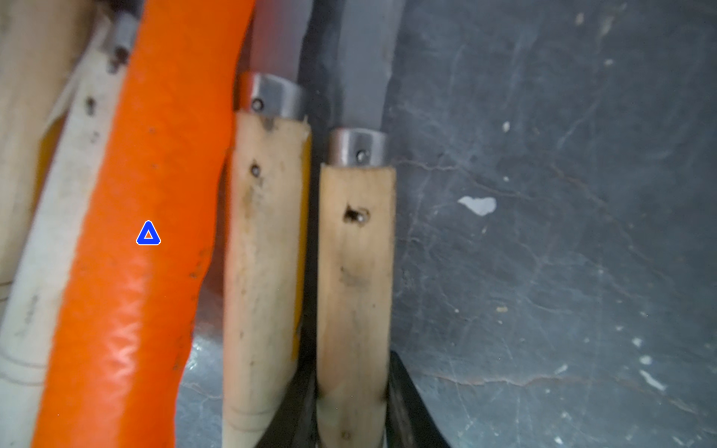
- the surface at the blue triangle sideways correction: 4.2 cm left
